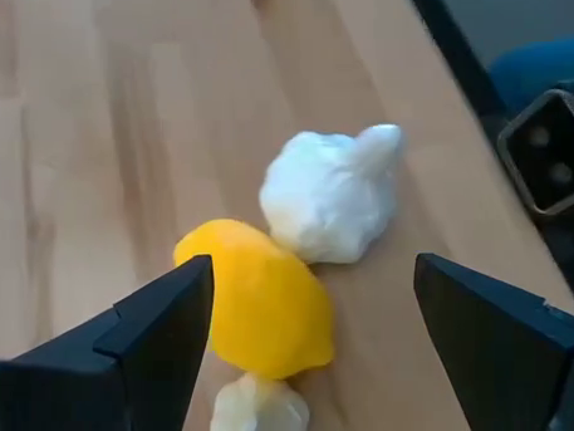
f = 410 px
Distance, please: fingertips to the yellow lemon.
30 mm.
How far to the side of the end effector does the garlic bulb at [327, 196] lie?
Right 8 mm.
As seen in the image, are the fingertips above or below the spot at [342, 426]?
Above.
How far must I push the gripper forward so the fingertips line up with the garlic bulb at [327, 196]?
46 mm.
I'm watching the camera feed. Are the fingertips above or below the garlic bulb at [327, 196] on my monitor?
Below.
